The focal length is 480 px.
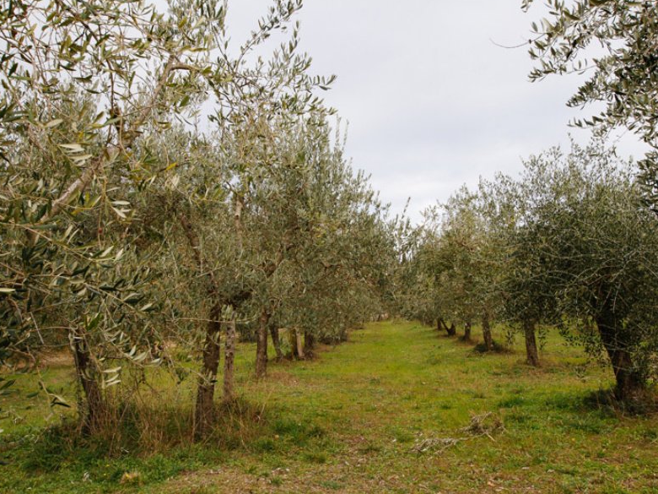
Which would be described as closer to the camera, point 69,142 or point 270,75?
point 69,142

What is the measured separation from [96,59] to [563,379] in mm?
18954

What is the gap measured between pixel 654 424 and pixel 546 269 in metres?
4.20

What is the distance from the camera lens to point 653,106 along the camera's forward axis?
4.88m

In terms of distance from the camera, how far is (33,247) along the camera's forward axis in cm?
353

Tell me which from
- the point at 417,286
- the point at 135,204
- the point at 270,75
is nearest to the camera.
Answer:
the point at 270,75

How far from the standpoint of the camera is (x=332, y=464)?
32.4 feet

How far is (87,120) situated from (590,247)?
11.4 m

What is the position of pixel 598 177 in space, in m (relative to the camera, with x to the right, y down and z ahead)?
(7.70, -1.98, 13.43)

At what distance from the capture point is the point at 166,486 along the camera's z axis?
27.7 ft

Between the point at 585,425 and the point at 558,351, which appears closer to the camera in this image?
the point at 585,425

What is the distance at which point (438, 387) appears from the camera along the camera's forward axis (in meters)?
18.4

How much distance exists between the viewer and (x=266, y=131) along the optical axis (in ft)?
19.5

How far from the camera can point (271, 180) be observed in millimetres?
10820

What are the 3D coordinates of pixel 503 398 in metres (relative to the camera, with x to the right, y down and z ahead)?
(5.61, 4.86, 15.22)

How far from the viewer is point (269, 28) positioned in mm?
6912

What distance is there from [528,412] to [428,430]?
3.06 m

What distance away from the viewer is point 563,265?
11560mm

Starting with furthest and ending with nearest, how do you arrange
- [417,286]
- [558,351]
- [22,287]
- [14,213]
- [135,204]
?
[558,351] > [417,286] > [135,204] > [22,287] > [14,213]

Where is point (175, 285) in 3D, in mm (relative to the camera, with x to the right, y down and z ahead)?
(-2844, 701, 8908)

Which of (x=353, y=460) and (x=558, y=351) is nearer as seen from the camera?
(x=353, y=460)

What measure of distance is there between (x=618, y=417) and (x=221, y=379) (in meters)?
12.8

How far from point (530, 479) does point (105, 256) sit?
827cm
